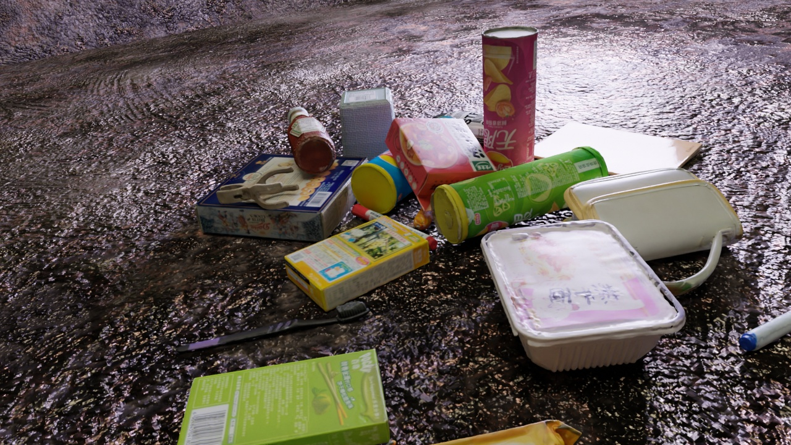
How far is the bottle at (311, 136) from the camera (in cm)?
83.9
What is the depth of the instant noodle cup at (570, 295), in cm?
51.7
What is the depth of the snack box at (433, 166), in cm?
73.4
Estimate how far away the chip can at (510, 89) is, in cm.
73.9
